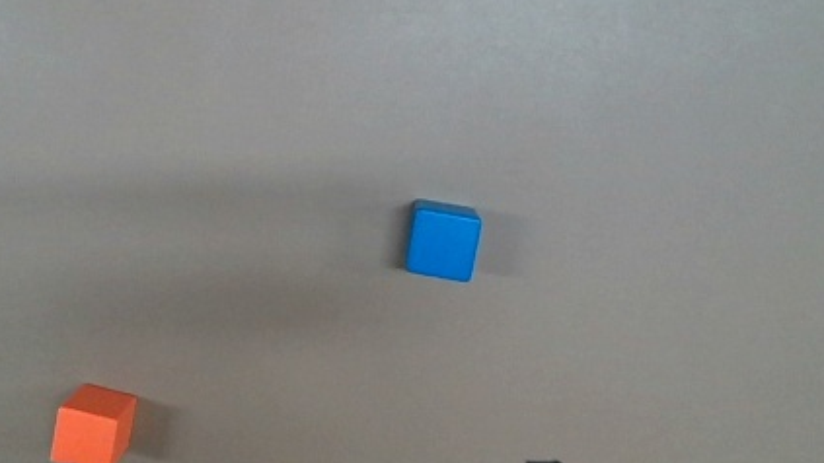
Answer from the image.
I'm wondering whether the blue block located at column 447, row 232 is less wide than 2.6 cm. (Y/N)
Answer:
N
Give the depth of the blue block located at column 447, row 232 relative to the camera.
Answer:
About 56 cm.
